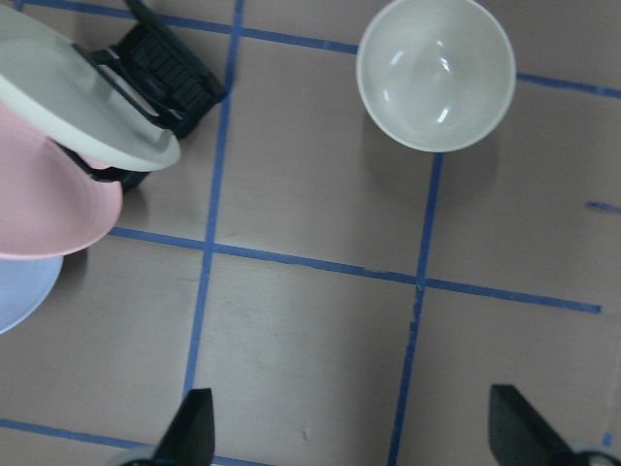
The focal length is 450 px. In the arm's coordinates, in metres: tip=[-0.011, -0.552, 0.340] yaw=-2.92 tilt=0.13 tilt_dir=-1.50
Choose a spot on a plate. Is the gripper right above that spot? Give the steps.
Plate: at (49, 84)
Spot straight below the gripper: (321, 290)
Gap right in the image ≈ -0.222 m
Gap up in the image ≈ 0.187 m
Image right, in the arm's axes = (cos(yaw), sin(yaw)) = (cos(-2.92), sin(-2.92)) = (-0.976, -0.220)
Image up, in the arm's axes = (-sin(yaw), cos(yaw)) = (0.220, -0.976)
Move = gap right · image right + gap up · image up = -0.222 · (-0.976, -0.220) + 0.187 · (0.220, -0.976) = (0.258, -0.134) m
Goal = tip + move = (-0.011, -0.552) + (0.258, -0.134) = (0.247, -0.686) m
Length of the move = √(0.258² + (-0.134)²) = 0.291 m
Lined up (within 0.02 m)? 0.291 ≥ 0.02, so no
